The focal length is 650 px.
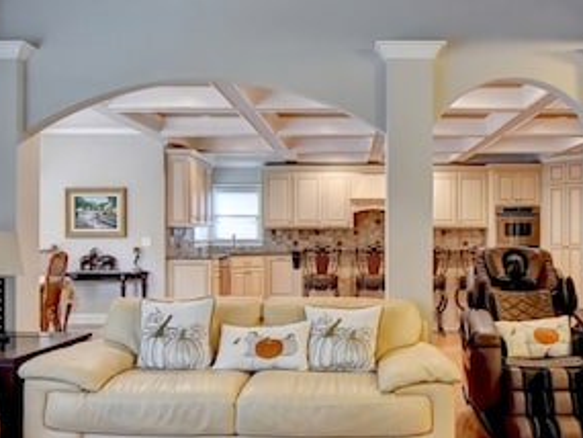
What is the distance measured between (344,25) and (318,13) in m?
0.19

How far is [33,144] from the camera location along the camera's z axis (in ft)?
15.2

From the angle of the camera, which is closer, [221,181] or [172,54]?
[172,54]

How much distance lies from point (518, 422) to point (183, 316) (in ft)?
6.51

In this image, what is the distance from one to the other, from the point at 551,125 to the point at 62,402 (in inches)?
239

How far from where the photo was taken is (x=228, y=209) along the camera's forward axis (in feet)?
34.1

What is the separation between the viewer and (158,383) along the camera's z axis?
3.39 metres

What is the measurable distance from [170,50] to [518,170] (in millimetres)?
6696

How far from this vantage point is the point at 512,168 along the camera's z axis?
951 cm

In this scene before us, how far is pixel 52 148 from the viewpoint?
8.64 metres

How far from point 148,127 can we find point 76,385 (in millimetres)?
4530

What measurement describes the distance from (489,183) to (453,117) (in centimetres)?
316

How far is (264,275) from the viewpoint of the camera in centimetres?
951

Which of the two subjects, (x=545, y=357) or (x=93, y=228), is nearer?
(x=545, y=357)

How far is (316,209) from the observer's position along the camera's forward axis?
991cm

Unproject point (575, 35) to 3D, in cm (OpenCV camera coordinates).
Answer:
(188, -121, 413)

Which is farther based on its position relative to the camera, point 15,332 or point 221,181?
point 221,181

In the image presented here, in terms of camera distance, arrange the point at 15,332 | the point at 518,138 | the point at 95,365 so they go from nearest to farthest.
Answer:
1. the point at 95,365
2. the point at 15,332
3. the point at 518,138

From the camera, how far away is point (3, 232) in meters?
4.06

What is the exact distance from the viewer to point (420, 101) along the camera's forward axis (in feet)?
13.4

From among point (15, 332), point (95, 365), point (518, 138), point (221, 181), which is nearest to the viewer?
point (95, 365)

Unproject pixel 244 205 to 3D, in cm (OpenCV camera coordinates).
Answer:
(-73, -21, 1040)

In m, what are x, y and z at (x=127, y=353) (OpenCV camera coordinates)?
(-0.96, 0.79, 3.89)
